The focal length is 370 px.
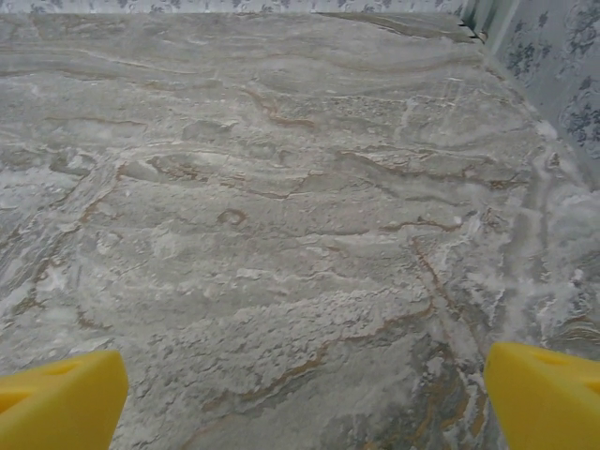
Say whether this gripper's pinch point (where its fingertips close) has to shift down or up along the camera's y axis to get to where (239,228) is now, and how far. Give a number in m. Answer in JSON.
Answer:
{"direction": "up", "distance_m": 0.034}

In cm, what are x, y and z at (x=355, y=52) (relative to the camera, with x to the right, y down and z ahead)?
(4.8, -15.3, 32.2)

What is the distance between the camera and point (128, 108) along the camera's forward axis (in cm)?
25.3

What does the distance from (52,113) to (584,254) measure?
33.6cm

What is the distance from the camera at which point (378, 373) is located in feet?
0.489

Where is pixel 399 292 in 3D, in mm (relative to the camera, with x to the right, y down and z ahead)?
(47, 32, 174)

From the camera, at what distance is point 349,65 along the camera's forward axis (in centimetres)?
30.7

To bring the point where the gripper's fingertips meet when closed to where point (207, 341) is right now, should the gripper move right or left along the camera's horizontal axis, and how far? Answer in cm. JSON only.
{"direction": "left", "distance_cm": 4.0}

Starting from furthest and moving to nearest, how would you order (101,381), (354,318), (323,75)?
(323,75), (354,318), (101,381)

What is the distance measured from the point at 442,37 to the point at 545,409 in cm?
36.7

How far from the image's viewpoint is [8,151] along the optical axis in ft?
0.719

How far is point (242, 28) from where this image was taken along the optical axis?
339 millimetres

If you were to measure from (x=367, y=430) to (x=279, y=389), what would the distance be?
36 mm

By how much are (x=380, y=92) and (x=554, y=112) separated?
20.2 centimetres

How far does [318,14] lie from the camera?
0.368 meters

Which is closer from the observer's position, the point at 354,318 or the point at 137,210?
the point at 354,318

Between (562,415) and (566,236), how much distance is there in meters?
0.167

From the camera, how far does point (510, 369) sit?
3.32 inches

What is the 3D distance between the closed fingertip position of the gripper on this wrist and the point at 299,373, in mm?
60

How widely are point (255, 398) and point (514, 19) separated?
46.6 cm

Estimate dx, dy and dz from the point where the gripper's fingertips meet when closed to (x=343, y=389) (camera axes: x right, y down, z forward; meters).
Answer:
(0.016, 0.030, 0.051)

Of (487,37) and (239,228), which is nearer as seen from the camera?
(239,228)

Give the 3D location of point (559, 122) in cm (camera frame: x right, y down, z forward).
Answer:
(24.9, -9.9, 34.9)

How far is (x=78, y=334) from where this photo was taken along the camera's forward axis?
0.153 m

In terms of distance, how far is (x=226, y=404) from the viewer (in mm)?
139

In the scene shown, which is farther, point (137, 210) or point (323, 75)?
point (323, 75)

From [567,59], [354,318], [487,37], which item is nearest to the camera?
[354,318]
